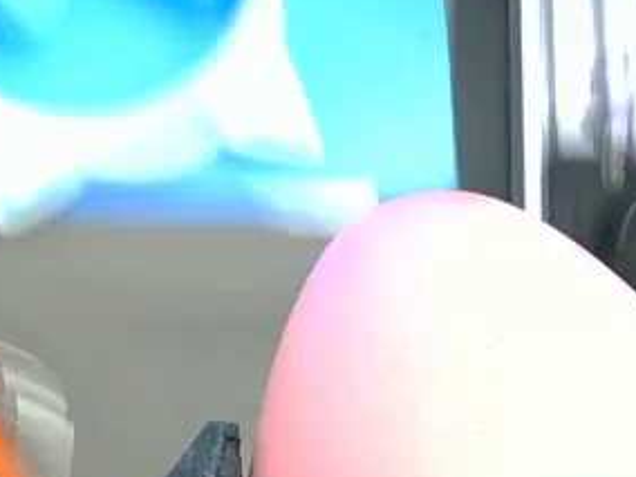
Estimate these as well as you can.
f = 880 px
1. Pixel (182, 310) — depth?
Pixel (182, 310) sits about 45.3 centimetres away.
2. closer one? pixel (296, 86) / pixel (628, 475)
That would be pixel (628, 475).
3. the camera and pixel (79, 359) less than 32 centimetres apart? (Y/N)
N
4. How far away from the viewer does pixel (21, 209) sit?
Somewhere near 44.3 centimetres.
